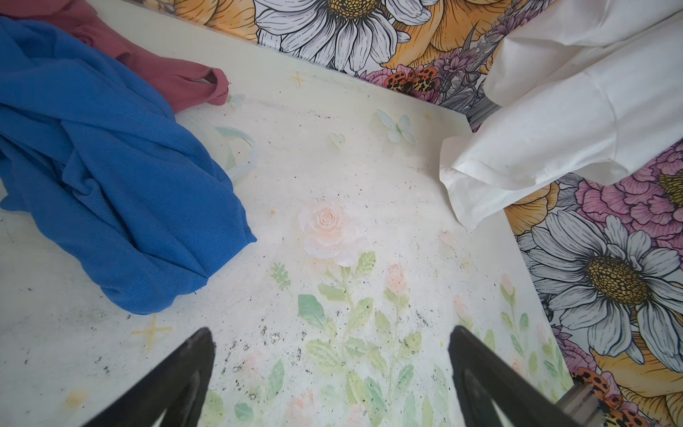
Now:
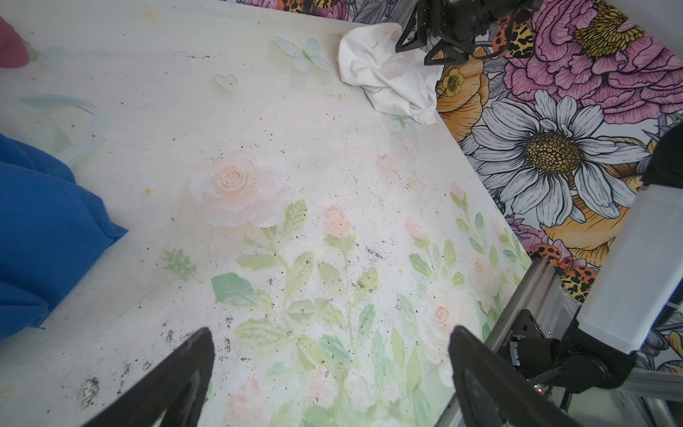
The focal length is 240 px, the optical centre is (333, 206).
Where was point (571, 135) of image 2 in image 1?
[640, 269]
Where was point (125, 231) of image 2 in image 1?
[256, 239]
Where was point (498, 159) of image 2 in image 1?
[555, 266]
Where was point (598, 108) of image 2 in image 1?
[674, 253]
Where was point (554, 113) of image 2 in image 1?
[625, 242]
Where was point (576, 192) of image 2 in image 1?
[638, 329]
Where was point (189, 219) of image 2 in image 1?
[293, 242]
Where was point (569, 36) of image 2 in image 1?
[652, 177]
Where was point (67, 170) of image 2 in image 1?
[230, 183]
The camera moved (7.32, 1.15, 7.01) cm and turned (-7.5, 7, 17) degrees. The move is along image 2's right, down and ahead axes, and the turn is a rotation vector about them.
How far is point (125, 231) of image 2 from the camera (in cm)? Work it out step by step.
In image 1: (256, 239)
Lens distortion: small
Corrected for the turn = (256, 239) rotated by (7.5, -7, -17) degrees = (233, 235)
Shift in x = 233 - 125 = 108 px
Pixels from centre = 233 - 333 = -100 px
Depth = (focal length × move right - pixels from centre × move ahead) / shift = (240 × 7.32 - (-100) × 7.01) / 108 = (1756.8 - (-701)) / 108 = 2457.8 / 108 = 22.8 cm
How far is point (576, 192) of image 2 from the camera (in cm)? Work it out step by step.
In image 1: (638, 329)
Lens distortion: small, but non-square pixels can throw off triangulation
Depth by eye ≈ 53.9 cm
